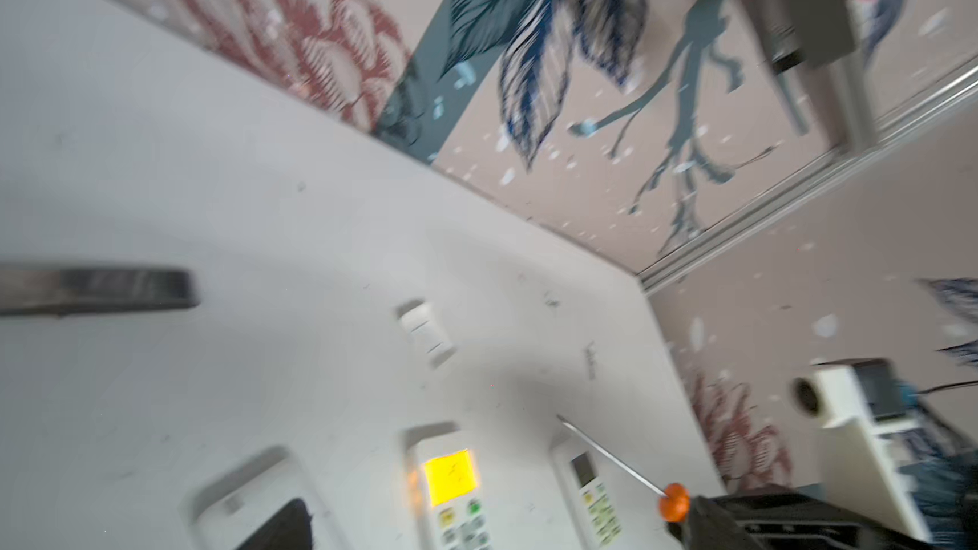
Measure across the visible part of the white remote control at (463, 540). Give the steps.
Physical span ≈ 5.1 cm
Endpoints: (423, 549), (491, 534)
Span in the image = √((491 − 423)² + (549 − 534)²) = 70 px
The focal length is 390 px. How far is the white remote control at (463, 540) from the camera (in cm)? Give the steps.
Distance from the camera = focal length × physical span / span in the image = 390 × 5.1 / 70 = 28.4 cm
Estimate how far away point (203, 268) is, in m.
0.258
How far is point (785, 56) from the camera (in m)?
0.370
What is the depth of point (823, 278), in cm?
64.6
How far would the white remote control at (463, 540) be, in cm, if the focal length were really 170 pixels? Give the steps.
Distance from the camera = focal length × physical span / span in the image = 170 × 5.1 / 70 = 12.4 cm
